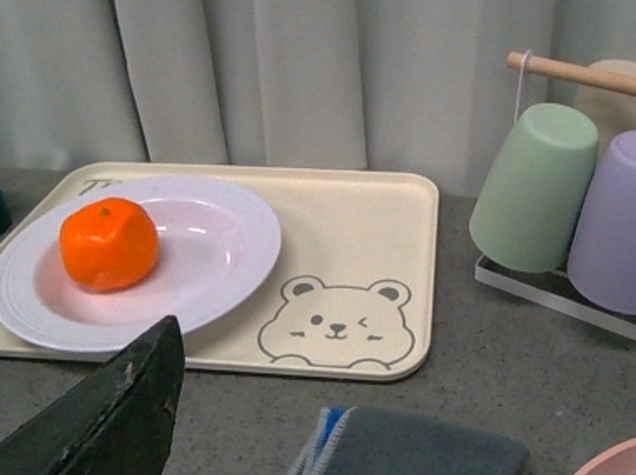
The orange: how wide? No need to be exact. About 3 in across.
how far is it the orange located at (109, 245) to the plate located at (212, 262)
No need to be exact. They're about 4 in apart.
